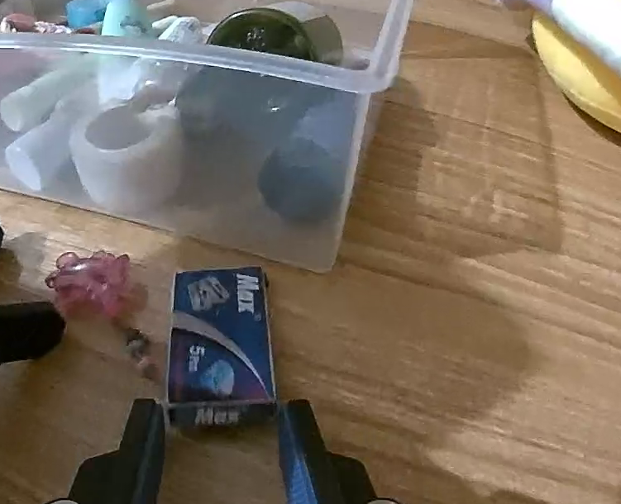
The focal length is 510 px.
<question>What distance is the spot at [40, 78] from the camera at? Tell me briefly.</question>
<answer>Relative to the camera, the spot at [40, 78] sits at a depth of 12.3 cm.</answer>
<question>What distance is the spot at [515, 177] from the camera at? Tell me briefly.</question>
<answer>Relative to the camera, the spot at [515, 177] sits at a depth of 19.9 cm.</answer>
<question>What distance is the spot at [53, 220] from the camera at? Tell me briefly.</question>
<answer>Relative to the camera, the spot at [53, 220] sits at a depth of 17.0 cm.</answer>
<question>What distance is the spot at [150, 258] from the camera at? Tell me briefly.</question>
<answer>Relative to the camera, the spot at [150, 258] sits at a depth of 16.1 cm.</answer>
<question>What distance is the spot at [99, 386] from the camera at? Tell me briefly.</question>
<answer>Relative to the camera, the spot at [99, 386] sits at a depth of 13.0 cm.</answer>
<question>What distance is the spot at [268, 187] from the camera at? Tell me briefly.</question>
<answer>Relative to the camera, the spot at [268, 187] sits at a depth of 13.7 cm.</answer>
